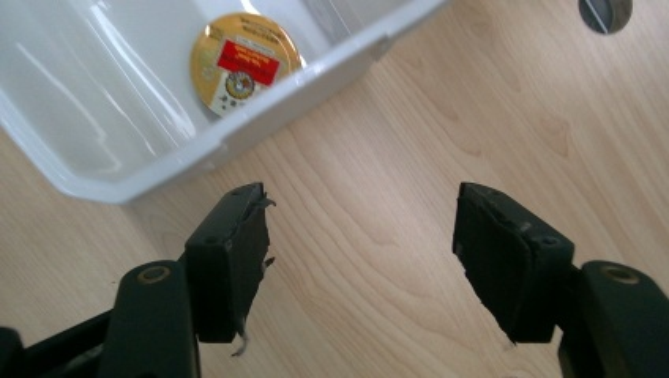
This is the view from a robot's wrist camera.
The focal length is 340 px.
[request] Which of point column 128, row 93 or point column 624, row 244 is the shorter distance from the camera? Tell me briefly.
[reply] point column 128, row 93
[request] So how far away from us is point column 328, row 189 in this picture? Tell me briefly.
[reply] Close to 24.8cm.
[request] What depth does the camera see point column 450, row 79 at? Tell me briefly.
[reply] About 25.9cm.
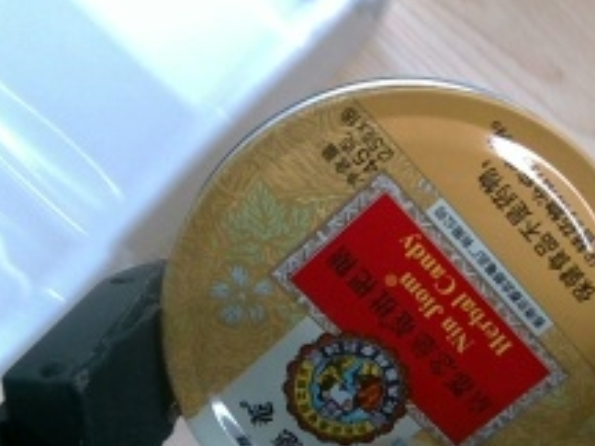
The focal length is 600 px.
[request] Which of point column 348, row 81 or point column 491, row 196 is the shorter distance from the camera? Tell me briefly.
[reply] point column 491, row 196
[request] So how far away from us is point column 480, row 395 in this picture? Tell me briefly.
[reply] Close to 7.9cm.
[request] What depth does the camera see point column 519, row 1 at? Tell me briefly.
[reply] About 24.0cm.
